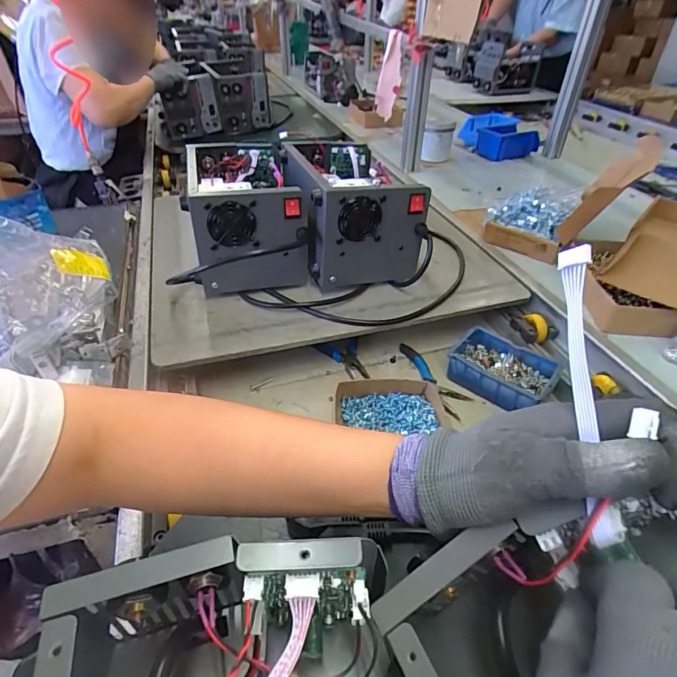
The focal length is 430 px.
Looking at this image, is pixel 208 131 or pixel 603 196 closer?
pixel 603 196

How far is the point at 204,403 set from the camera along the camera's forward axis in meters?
0.296

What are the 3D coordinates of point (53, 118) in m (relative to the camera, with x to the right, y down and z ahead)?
(-0.721, -0.558, 1.091)

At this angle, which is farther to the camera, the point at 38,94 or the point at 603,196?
the point at 38,94

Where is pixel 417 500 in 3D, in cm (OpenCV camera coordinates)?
(4.4, 9.0, 23.9)

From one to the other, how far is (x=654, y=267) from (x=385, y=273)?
1.396 ft

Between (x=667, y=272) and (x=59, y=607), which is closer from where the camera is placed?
(x=59, y=607)

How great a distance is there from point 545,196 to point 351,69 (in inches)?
37.29

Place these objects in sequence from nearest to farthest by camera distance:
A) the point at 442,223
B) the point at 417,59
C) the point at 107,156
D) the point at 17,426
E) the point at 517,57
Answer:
1. the point at 17,426
2. the point at 442,223
3. the point at 417,59
4. the point at 107,156
5. the point at 517,57

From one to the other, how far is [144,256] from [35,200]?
197 millimetres

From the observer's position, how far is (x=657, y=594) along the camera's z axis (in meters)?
0.173

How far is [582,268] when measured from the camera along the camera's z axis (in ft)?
0.719

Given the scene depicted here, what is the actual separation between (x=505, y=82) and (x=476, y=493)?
7.374ft

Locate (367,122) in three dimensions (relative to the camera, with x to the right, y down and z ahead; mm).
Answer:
(98, -738, 1474)

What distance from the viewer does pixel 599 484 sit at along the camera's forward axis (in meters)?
0.190

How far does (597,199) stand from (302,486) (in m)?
0.692

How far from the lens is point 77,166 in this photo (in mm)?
1130

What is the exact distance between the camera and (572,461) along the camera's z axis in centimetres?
19.5

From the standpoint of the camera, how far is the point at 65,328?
54.7cm

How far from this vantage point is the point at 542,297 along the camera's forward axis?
0.715m

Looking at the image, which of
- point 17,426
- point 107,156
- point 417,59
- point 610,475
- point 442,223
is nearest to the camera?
point 610,475

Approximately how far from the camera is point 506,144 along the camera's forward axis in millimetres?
1194

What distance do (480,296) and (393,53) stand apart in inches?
28.13
